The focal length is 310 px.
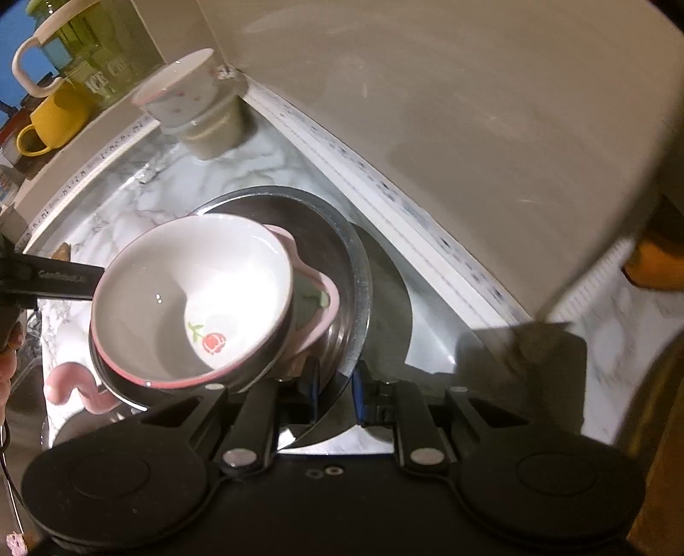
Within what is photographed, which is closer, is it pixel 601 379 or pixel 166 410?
pixel 166 410

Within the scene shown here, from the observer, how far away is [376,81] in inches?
5.13

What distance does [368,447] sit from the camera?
0.596ft

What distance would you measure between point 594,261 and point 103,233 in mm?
523

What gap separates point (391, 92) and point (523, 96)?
0.074 metres

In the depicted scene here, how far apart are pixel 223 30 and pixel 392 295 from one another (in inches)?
14.76

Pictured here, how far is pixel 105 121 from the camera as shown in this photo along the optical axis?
1.067 ft

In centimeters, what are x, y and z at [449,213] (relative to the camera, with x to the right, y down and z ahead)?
(6.0, -4.1, 15.6)

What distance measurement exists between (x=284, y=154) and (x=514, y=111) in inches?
11.94

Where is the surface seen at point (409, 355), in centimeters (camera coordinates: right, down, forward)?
(5.3, 4.6, 21.8)

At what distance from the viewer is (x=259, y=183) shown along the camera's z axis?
1.089ft

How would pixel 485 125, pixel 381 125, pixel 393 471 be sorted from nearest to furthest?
pixel 393 471 < pixel 485 125 < pixel 381 125

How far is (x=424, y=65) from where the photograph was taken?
0.095 m

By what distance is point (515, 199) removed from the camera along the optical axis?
0.103 meters

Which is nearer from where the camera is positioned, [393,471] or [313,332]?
[393,471]

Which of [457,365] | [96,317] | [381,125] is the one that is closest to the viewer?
[96,317]

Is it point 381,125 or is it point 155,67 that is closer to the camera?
point 381,125

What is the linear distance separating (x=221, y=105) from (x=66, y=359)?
1.209ft

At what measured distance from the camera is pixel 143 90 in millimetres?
297

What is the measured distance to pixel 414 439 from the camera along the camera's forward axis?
0.063 meters

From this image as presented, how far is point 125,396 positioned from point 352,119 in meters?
0.204

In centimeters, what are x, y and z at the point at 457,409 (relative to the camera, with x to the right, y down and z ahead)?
(3.2, 3.1, 7.6)

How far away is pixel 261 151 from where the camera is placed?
0.359 meters
